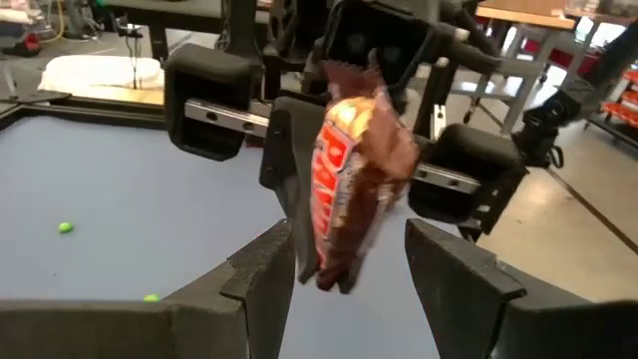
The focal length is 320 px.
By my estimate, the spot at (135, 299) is 1.0 ft from the camera.
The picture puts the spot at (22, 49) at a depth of 9.6 ft.
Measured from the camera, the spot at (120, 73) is 4.3 ft away.
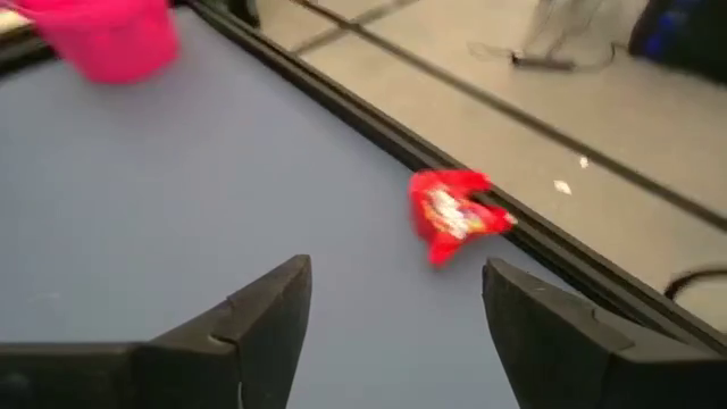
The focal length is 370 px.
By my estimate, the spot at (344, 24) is 7.1 ft from the camera.
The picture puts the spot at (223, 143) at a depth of 1.1 ft.
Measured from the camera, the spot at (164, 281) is 0.8 ft away.
